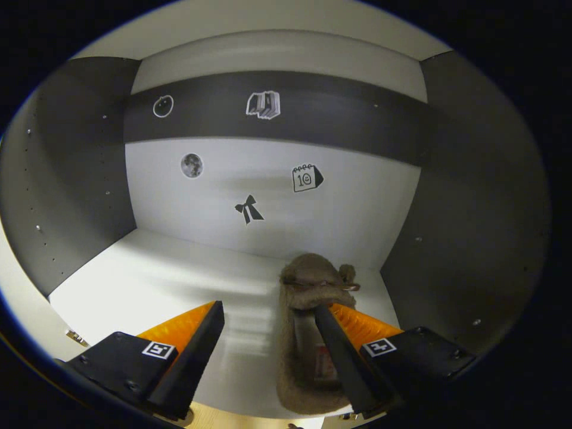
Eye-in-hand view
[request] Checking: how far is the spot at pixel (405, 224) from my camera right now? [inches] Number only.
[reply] 9.9
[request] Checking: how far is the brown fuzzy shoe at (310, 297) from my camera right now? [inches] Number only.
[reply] 5.5
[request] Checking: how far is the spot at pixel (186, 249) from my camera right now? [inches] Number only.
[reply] 11.3
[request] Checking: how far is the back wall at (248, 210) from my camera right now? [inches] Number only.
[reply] 10.9
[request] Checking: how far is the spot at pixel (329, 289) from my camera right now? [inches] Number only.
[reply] 5.7
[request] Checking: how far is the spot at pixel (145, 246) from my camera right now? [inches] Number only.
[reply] 10.6
